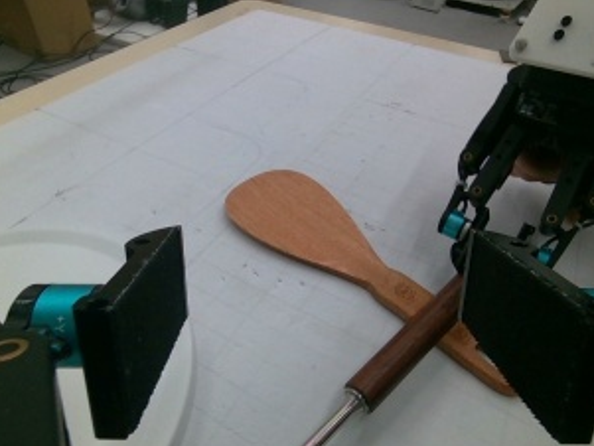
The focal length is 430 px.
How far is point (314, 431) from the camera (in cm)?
20.4
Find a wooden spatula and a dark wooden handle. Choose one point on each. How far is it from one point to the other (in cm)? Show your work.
Wooden spatula: pixel (283, 210), depth ≈ 30.8 cm
Dark wooden handle: pixel (385, 370), depth ≈ 20.5 cm
Gap in the image plane ≈ 9.6 cm
Depth gap = 30.8 − 20.5 = 10.3 cm
Distance = √(gap in the image plane² + depth gap²) = √(9.6² + 10.3²) = 14.1 cm
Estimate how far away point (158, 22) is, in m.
2.301
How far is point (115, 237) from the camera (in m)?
0.291
